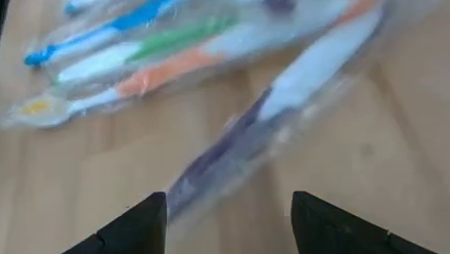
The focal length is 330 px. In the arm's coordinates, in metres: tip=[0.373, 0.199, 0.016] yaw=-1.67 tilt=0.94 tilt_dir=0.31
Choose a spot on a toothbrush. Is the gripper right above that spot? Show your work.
Toothbrush: at (156, 6)
Going straight down, the gripper lands at: (243, 213)
Offset right in the image ≈ -0.033 m
Offset up in the image ≈ 0.110 m
Image right, in the arm's axes = (cos(yaw), sin(yaw)) = (cos(-1.67), sin(-1.67)) = (-0.099, -0.995)
Image up, in the arm's axes = (-sin(yaw), cos(yaw)) = (0.995, -0.099)
Move = offset right · image right + offset up · image up = -0.033 · (-0.099, -0.995) + 0.110 · (0.995, -0.099) = (0.113, 0.022) m
Target = tip + move = (0.373, 0.199) + (0.113, 0.022) = (0.486, 0.221) m
Length of the move = √(0.113² + 0.022²) = 0.115 m
Lined up (within 0.02 m)? 0.115 ≥ 0.02, so no
